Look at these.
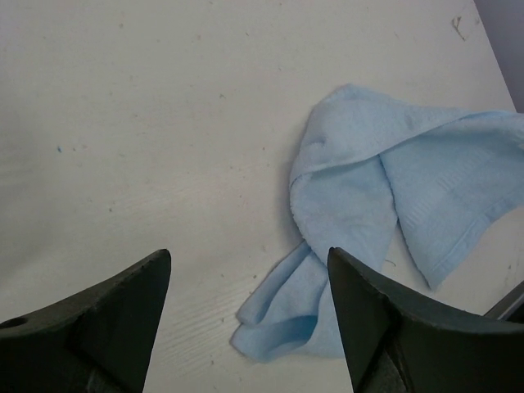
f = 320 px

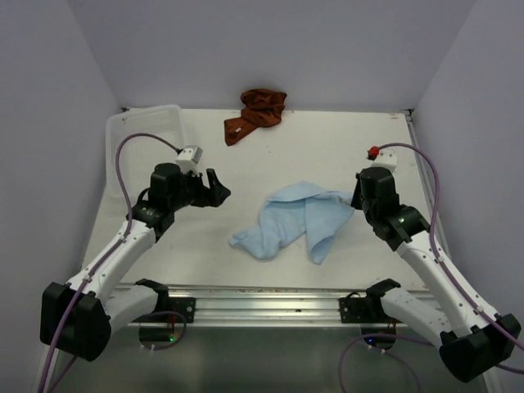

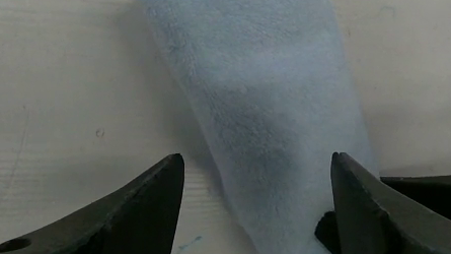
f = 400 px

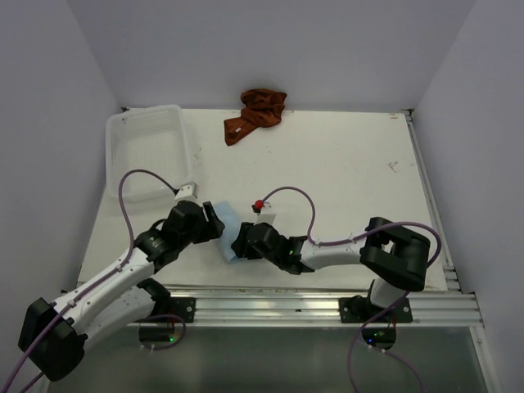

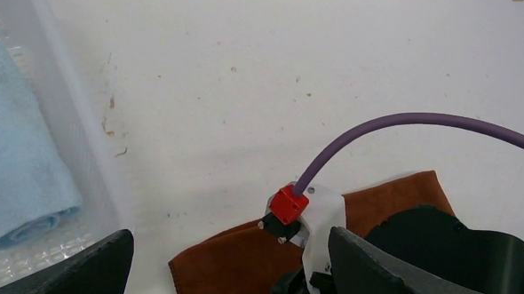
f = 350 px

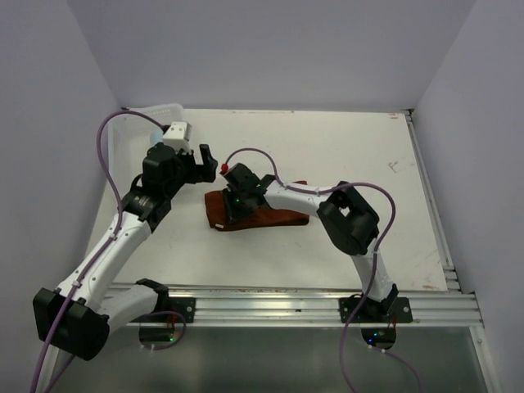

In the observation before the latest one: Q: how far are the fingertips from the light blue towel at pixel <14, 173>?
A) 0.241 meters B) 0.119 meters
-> A
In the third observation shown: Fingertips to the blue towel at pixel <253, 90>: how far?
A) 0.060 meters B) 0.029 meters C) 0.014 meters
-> B
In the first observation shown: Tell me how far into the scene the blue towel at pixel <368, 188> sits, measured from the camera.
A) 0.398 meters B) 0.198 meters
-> A
